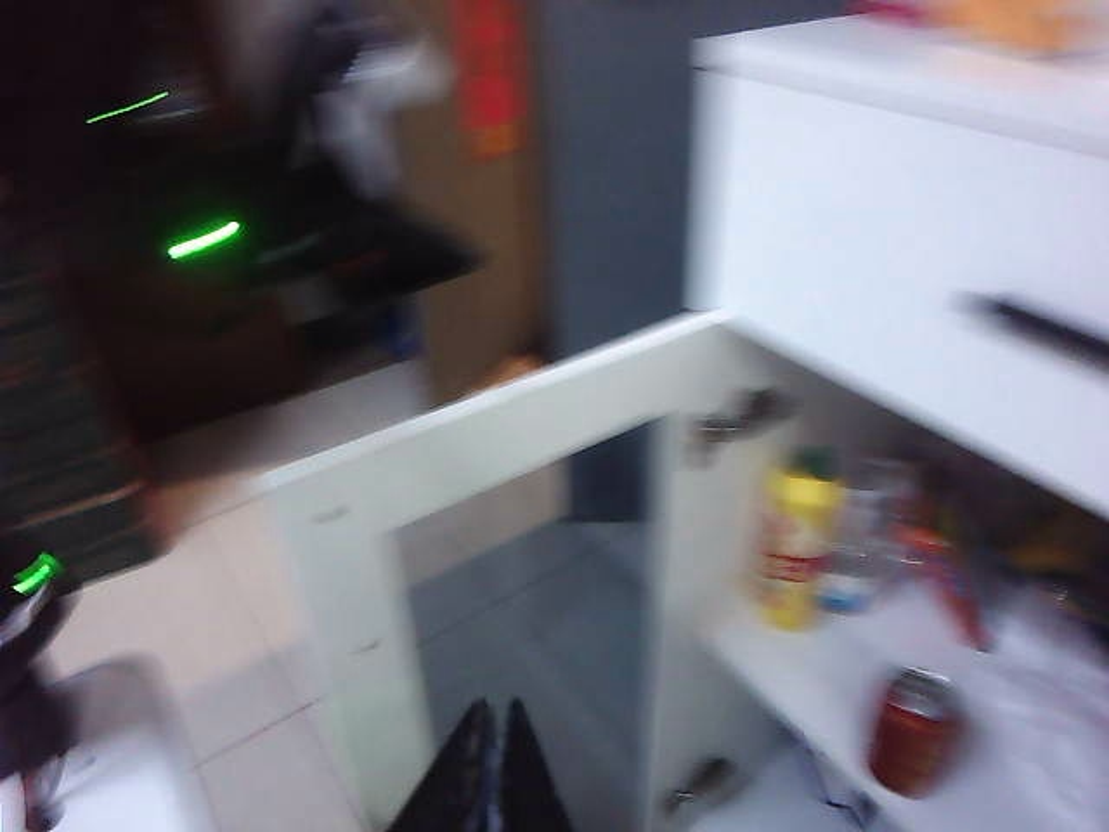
**Question:** How about the can, does it exceed 20 cm across?
**Answer:** no

**Question:** Would you say the open door or the can is farther from the camera?
**Answer:** the can

**Question:** Find the real distance, not the image one, between the open door located at (484, 441) and the can located at (912, 728). Use centimetres.
**Answer:** about 44.8 cm

